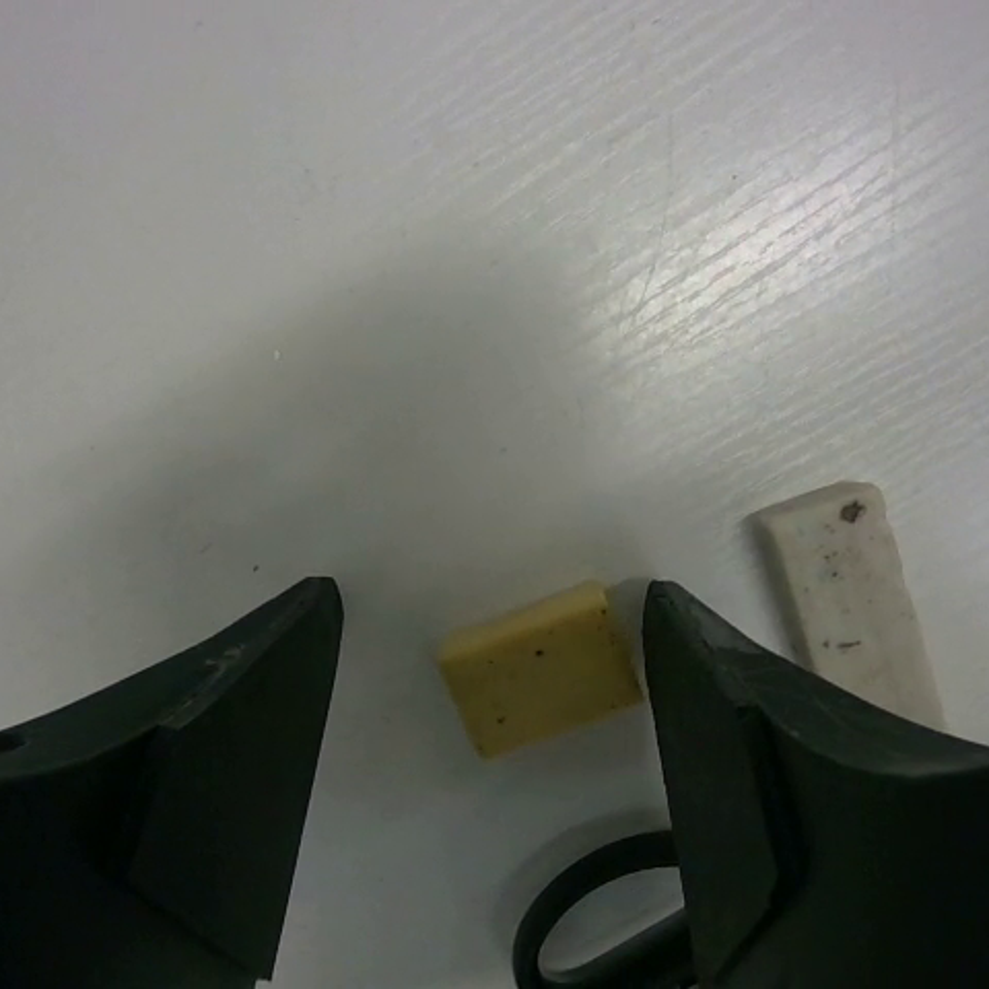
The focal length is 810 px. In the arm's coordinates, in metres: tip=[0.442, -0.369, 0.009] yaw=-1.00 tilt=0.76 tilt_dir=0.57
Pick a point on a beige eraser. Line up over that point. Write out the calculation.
Beige eraser: pixel (530, 674)
Going straight down, the gripper lands at: (489, 593)
Gap right in the image ≈ 0.008 m
Gap up in the image ≈ -0.012 m
Image right, in the arm's axes = (cos(yaw), sin(yaw)) = (cos(-1.00), sin(-1.00)) = (0.540, -0.841)
Image up, in the arm's axes = (-sin(yaw), cos(yaw)) = (0.841, 0.540)
Move = gap right × image right + gap up × image up = 0.008 × (0.540, -0.841) + (-0.012) × (0.841, 0.540) = (-0.006, -0.013) m
Target = tip + move = (0.442, -0.369) + (-0.006, -0.013) = (0.436, -0.382) m
Length of the move = √((-0.006)² + (-0.013)²) = 0.014 m
Already lined up (within 0.02 m)? 0.014 < 0.02, so yes
